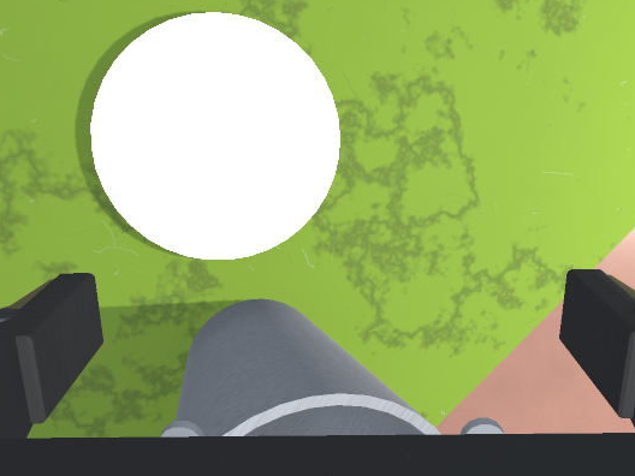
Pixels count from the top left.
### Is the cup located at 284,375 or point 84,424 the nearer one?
the cup located at 284,375

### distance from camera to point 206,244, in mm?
238mm

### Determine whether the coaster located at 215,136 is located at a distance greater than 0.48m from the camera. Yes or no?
no

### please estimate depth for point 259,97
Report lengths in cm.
23cm

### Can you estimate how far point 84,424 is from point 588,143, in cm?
25cm

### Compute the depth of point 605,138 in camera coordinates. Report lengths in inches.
11in

